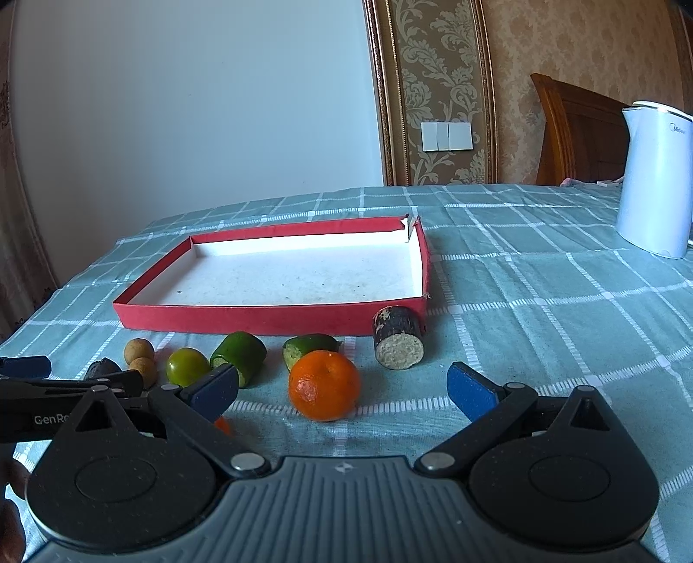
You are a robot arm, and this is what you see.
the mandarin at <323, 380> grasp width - 4.3 cm
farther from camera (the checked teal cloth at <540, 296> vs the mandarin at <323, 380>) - the checked teal cloth
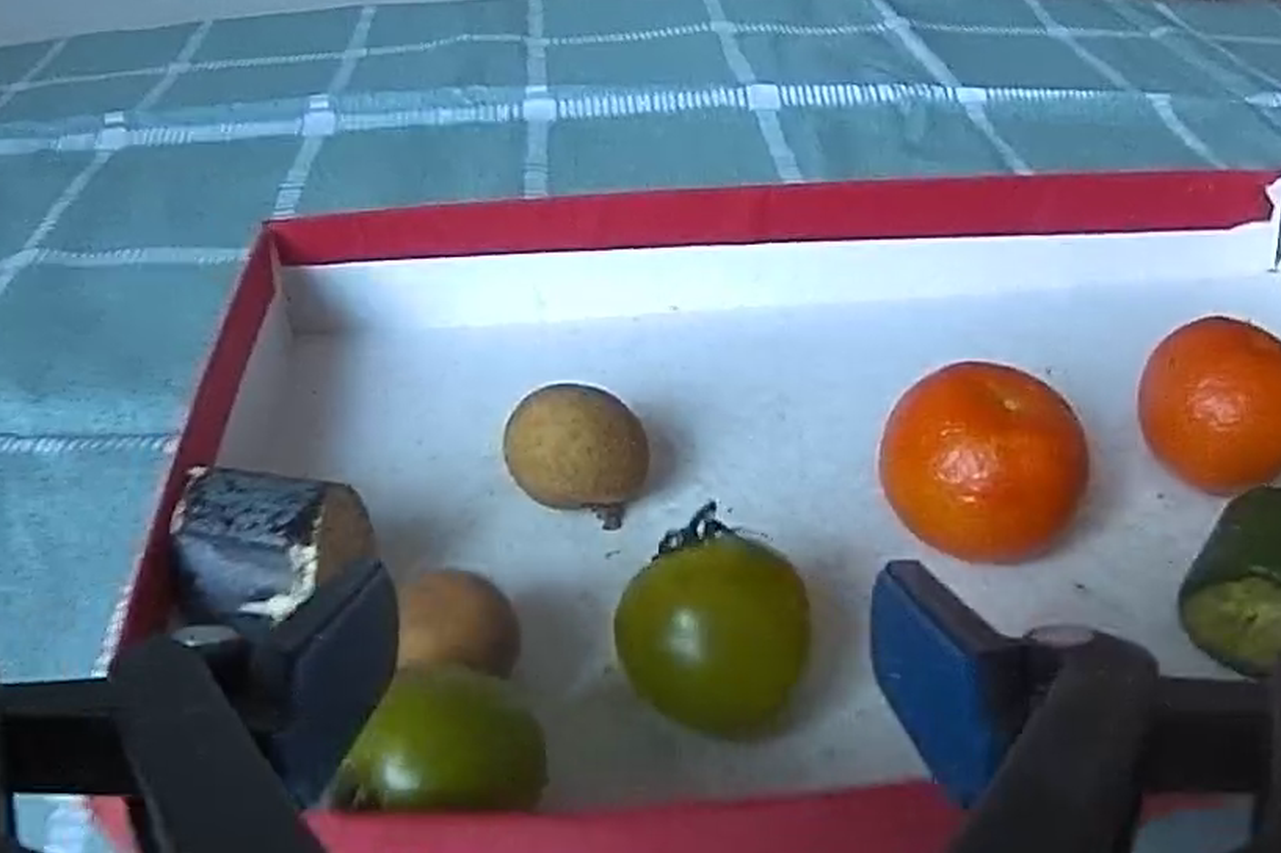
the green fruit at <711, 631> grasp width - 3.3 cm
